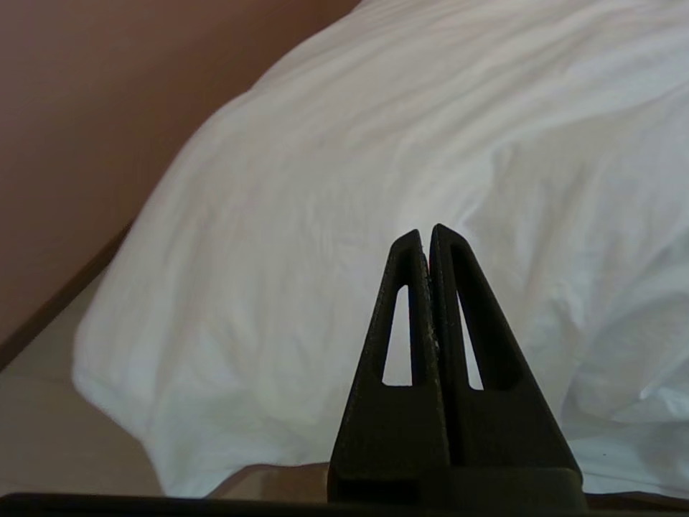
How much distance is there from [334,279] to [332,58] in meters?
0.299

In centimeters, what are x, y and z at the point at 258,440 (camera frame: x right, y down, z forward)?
(-8.2, 17.7, 46.1)

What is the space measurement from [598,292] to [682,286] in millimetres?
48

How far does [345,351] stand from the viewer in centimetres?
35.8

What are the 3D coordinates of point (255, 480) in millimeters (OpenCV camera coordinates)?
(-144, 364, 775)

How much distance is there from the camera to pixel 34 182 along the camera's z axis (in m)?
1.036

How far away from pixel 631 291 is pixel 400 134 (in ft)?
0.745

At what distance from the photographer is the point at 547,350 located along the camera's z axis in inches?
11.73

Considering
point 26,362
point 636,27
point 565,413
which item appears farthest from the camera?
point 26,362

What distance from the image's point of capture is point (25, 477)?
0.879 meters

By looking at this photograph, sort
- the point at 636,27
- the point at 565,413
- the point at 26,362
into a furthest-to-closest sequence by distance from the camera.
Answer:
the point at 26,362, the point at 636,27, the point at 565,413

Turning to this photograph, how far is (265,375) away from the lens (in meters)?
0.389

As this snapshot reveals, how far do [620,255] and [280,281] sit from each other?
0.814ft

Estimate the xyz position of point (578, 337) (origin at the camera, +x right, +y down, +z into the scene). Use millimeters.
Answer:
(150, 51, 287)

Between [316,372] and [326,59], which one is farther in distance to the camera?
[326,59]

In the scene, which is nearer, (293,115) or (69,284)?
(293,115)

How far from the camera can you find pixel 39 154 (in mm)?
1038

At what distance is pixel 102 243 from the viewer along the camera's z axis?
3.956 ft

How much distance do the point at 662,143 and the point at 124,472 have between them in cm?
94.0

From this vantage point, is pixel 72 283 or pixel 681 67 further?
pixel 72 283

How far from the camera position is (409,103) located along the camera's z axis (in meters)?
0.444

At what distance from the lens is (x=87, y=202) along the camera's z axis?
3.806 feet

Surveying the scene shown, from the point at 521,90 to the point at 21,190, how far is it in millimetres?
1014
